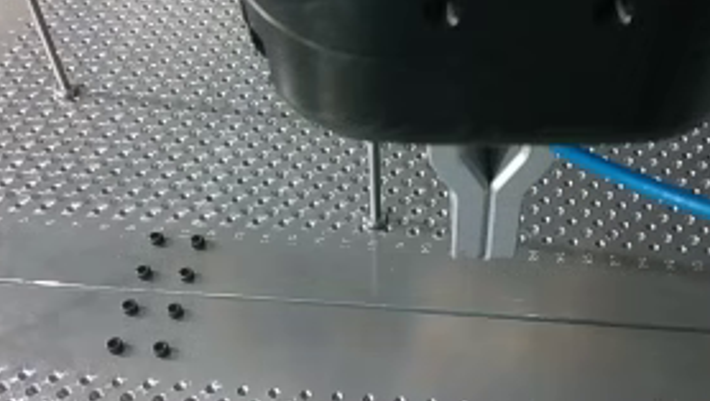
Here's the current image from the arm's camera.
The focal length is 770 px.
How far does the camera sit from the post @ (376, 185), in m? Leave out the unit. 0.562
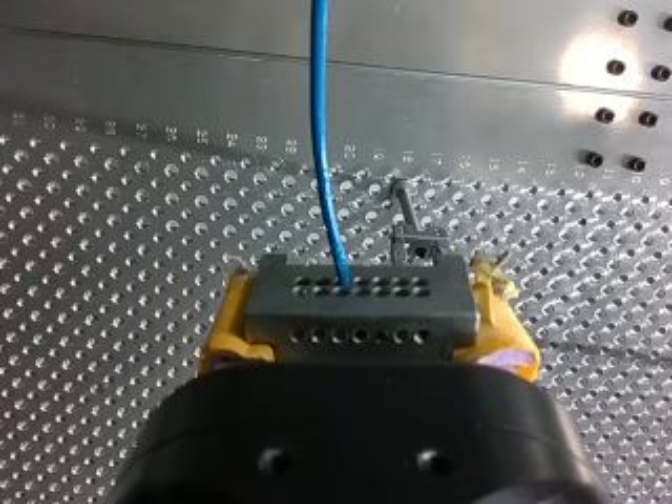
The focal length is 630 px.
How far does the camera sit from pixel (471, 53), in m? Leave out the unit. 0.406
